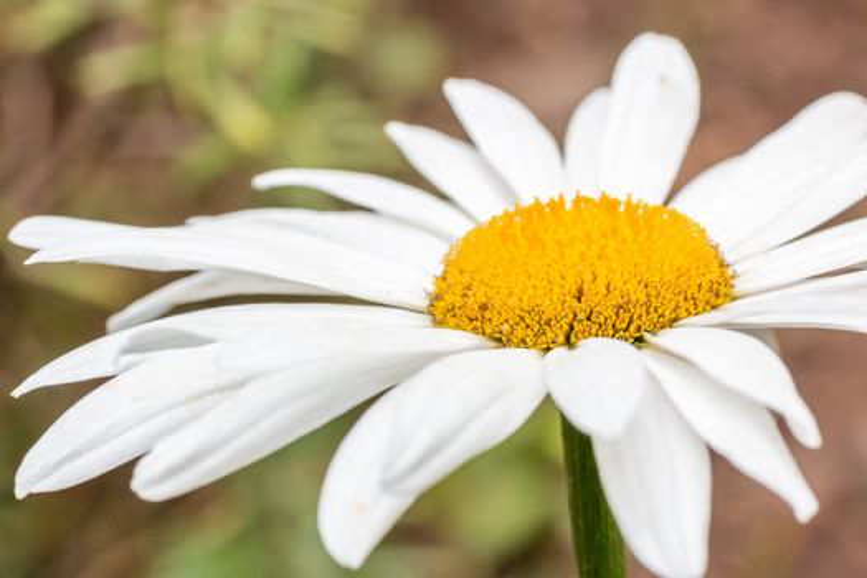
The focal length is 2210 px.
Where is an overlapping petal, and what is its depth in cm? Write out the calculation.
Position in the image: (421, 441)
Edges: (321, 530), (529, 350)
Size in pixels = √((529 - 321)² + (530 - 350)²) = 275 px
Physical size ≈ 1.9 cm
Distance from the camera = focal length × physical size / size in pixels = 2210 × 1.9 / 275 = 15.3 cm
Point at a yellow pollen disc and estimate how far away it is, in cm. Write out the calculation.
Position in the image: (580, 274)
Edges: (435, 288), (722, 261)
Size in pixels = √((722 - 435)² + (288 - 261)²) = 288 px
Physical size ≈ 2.3 cm
Distance from the camera = focal length × physical size / size in pixels = 2210 × 2.3 / 288 = 17.6 cm
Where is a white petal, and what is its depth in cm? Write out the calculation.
Position in the image: (194, 334)
Edges: (12, 393), (425, 317)
Size in pixels = √((425 - 12)² + (393 - 317)²) = 420 px
Physical size ≈ 3.2 cm
Distance from the camera = focal length × physical size / size in pixels = 2210 × 3.2 / 420 = 16.8 cm
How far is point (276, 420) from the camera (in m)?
0.15
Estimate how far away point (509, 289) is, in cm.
17.5
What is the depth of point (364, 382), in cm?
16.0
